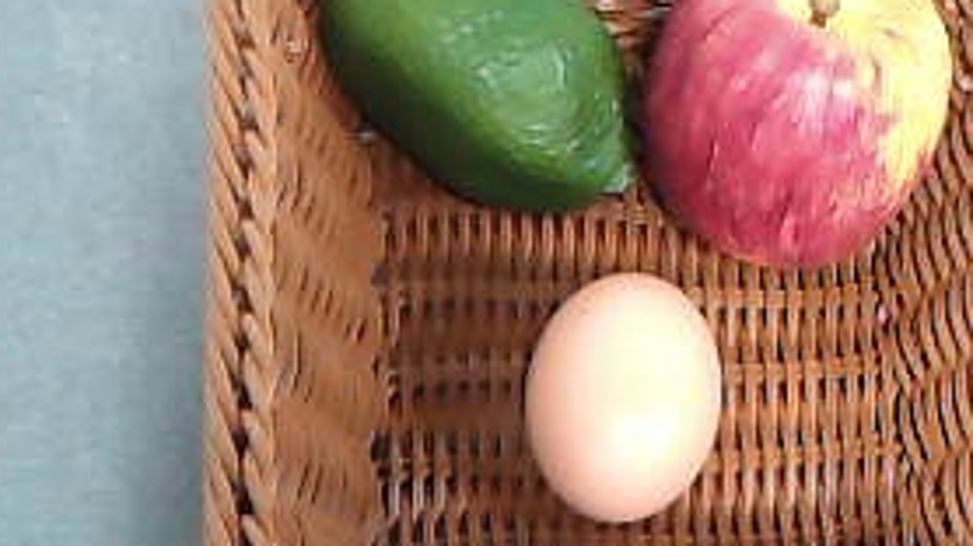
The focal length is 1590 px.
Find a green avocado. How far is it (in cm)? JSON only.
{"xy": [470, 54], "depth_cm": 35.6}
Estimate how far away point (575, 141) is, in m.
0.367
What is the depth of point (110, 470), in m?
0.364
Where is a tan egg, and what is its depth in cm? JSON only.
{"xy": [628, 376], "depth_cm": 34.4}
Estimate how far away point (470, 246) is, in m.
0.396
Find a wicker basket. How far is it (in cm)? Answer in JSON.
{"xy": [929, 393], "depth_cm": 39.1}
